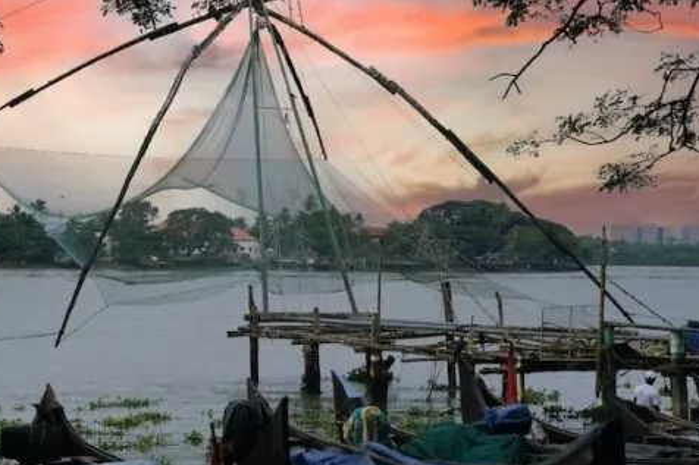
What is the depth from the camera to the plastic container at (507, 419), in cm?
938.3
